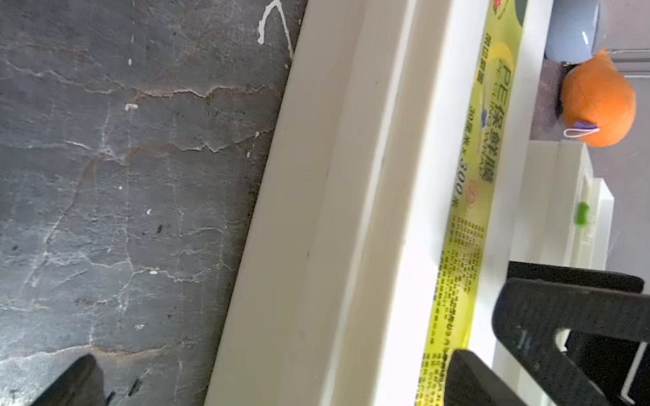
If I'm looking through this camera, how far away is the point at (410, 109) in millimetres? 153 millimetres
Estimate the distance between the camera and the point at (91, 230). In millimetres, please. 137 millimetres
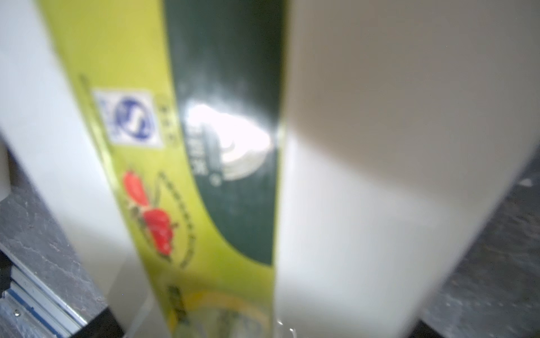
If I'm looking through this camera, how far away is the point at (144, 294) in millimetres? 68 millimetres
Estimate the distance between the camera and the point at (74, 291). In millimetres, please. 210 millimetres
